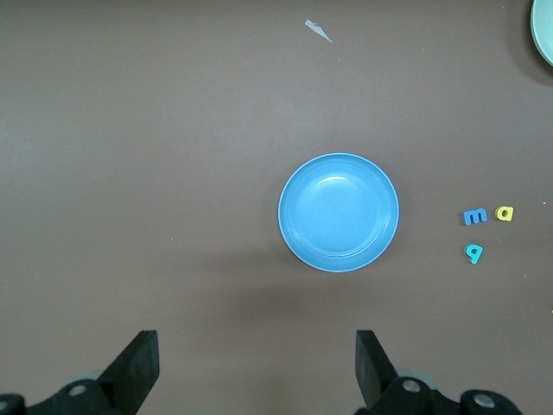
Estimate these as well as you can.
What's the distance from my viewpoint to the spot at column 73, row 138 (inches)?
Approximately 22.6 inches.
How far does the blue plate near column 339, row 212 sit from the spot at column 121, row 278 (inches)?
About 15.9 inches, straight-line.
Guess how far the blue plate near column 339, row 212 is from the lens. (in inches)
I'd estimate 22.3 inches.
